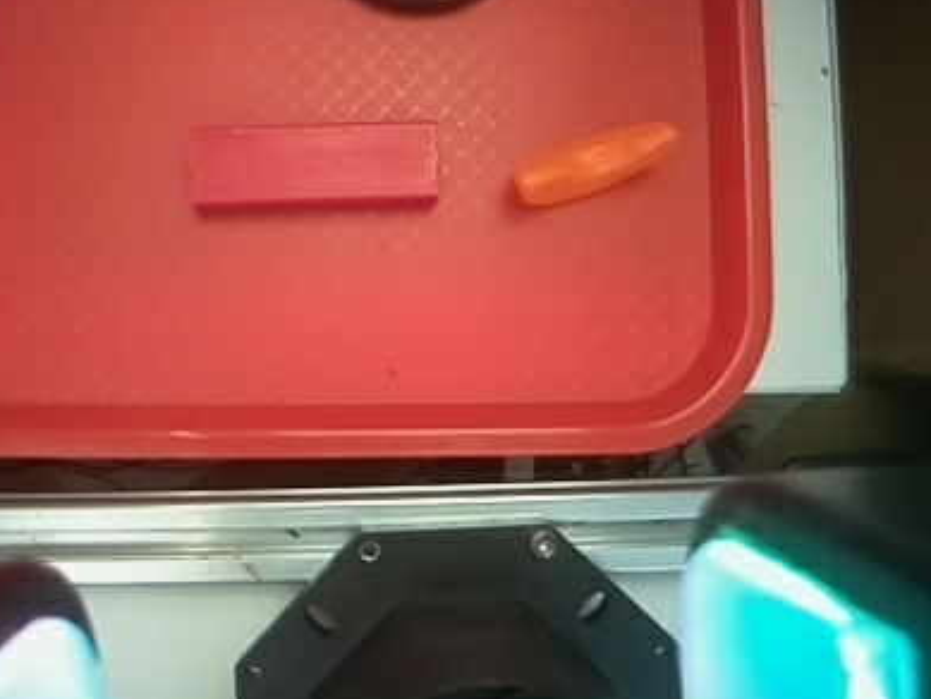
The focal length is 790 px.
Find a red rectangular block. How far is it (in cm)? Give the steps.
Location: (345, 163)
Edges: (189, 168), (436, 162)
Size in the image = sqrt((436 - 189)^2 + (168 - 162)^2) = 247 px
True size: about 8.9 cm
Depth = focal length * true size / size in the image = 790 * 8.9 / 247 = 28.5 cm
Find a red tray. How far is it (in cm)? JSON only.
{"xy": [3, 278], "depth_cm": 29.4}
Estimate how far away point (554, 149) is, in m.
0.290
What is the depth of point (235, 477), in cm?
29.6
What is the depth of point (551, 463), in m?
0.297
